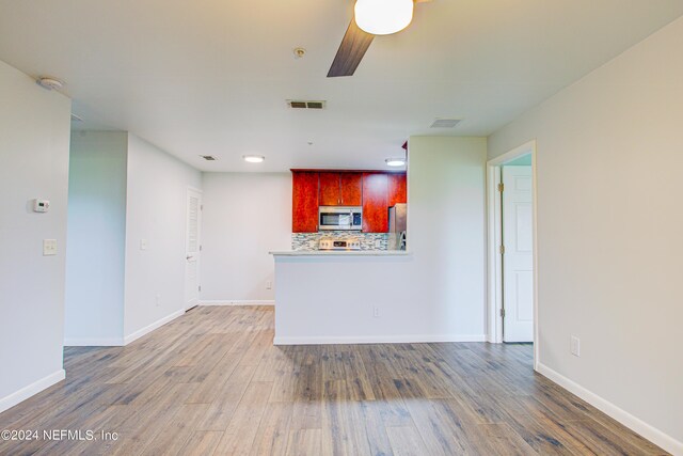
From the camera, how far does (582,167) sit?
2457 millimetres

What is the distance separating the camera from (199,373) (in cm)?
290

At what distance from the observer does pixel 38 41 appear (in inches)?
78.5

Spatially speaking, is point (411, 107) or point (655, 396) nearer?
point (655, 396)

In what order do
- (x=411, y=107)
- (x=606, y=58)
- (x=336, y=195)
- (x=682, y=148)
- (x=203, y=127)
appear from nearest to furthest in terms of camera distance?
(x=682, y=148) → (x=606, y=58) → (x=411, y=107) → (x=203, y=127) → (x=336, y=195)

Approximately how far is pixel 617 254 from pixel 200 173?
5835mm

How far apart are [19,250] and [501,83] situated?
3854mm

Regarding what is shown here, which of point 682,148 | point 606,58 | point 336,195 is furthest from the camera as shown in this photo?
point 336,195

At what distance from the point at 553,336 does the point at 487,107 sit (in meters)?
2.11

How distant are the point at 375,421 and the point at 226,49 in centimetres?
260

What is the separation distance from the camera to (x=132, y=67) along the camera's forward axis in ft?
7.47

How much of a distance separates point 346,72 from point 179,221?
4.13m

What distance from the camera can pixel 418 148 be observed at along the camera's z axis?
3.82 meters

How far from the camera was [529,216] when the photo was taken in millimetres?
3799

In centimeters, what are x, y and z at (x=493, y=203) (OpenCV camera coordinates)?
(178, -29, 376)

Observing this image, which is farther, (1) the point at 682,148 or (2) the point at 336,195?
(2) the point at 336,195

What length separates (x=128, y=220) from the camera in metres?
3.67

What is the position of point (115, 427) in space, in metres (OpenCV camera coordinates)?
(-1.44, 1.28, 2.06)

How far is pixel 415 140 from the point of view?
3.82 metres

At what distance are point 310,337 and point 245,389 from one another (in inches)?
46.7

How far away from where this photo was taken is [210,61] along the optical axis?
7.20 feet

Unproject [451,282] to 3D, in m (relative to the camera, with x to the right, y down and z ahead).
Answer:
(1.30, 0.64, 3.79)
